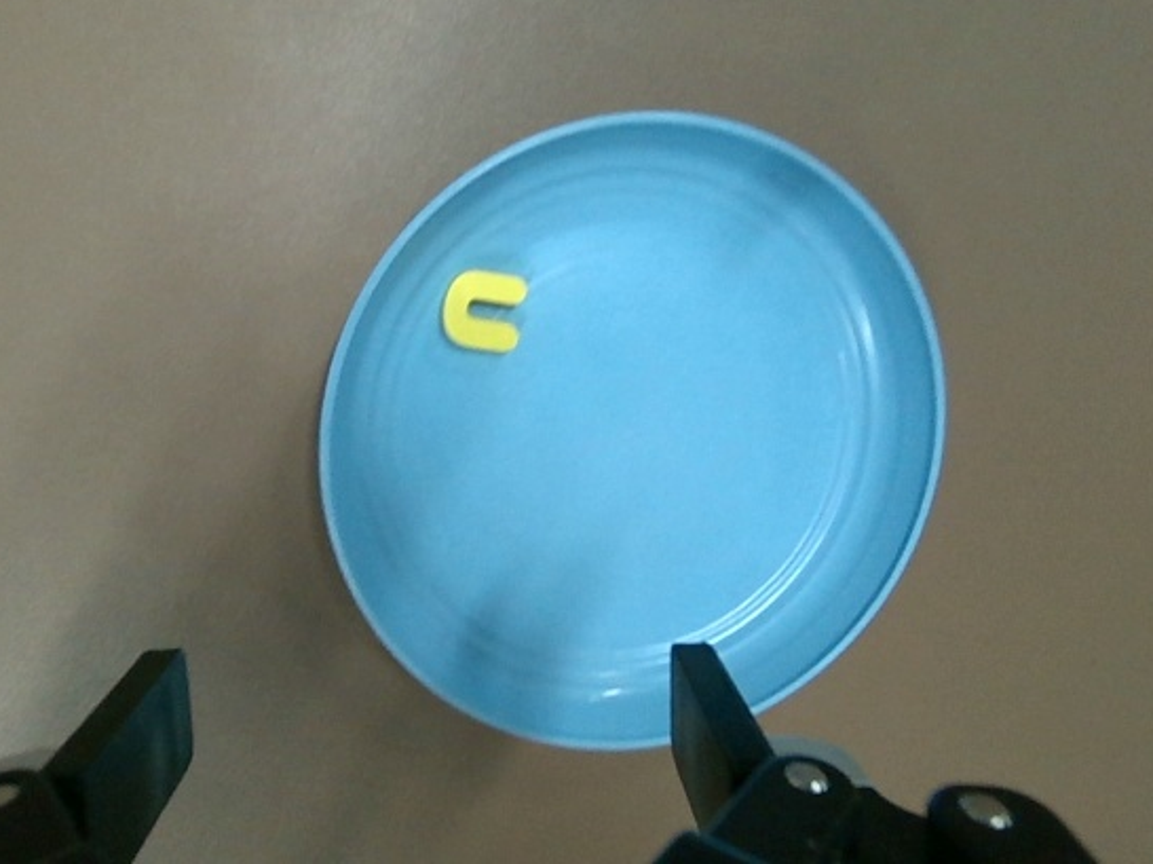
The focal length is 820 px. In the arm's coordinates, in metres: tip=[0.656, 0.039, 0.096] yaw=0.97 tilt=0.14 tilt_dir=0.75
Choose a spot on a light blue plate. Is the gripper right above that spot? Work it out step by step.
Light blue plate: at (820, 273)
Spot straight below the gripper: (409, 511)
Offset right in the picture: about 0.133 m
Offset up in the picture: about 0.071 m
Picture right, in the arm's axes = (cos(yaw), sin(yaw)) = (cos(0.97), sin(0.97)) = (0.565, 0.825)
Picture up, in the arm's axes = (-sin(yaw), cos(yaw)) = (-0.825, 0.565)
Move = offset right * picture right + offset up * picture up = 0.133 * (0.565, 0.825) + 0.071 * (-0.825, 0.565) = (0.017, 0.150) m
Goal = tip + move = (0.656, 0.039) + (0.017, 0.150) = (0.673, 0.189) m
Length of the move = sqrt(0.017^2 + 0.150^2) = 0.151 m
Lined up (within 0.02 m)? 0.151 >= 0.02, so no
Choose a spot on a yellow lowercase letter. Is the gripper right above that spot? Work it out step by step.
Yellow lowercase letter: at (482, 313)
Spot straight below the gripper: (409, 511)
Offset right in the picture: about 0.024 m
Offset up in the picture: about 0.060 m
Picture right, in the arm's axes = (cos(yaw), sin(yaw)) = (cos(0.97), sin(0.97)) = (0.565, 0.825)
Picture up, in the arm's axes = (-sin(yaw), cos(yaw)) = (-0.825, 0.565)
Move = offset right * picture right + offset up * picture up = 0.024 * (0.565, 0.825) + 0.060 * (-0.825, 0.565) = (-0.036, 0.054) m
Goal = tip + move = (0.656, 0.039) + (-0.036, 0.054) = (0.620, 0.093) m
Length of the move = sqrt((-0.036)^2 + 0.054^2) = 0.065 m
Lined up (within 0.02 m)? 0.065 >= 0.02, so no
